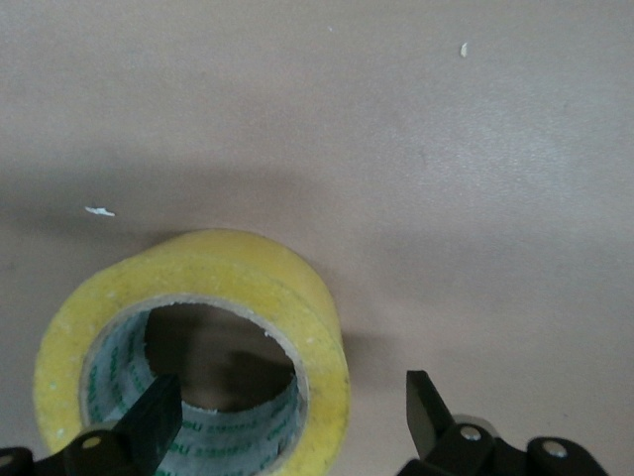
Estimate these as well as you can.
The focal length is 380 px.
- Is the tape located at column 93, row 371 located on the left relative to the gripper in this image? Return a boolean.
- True
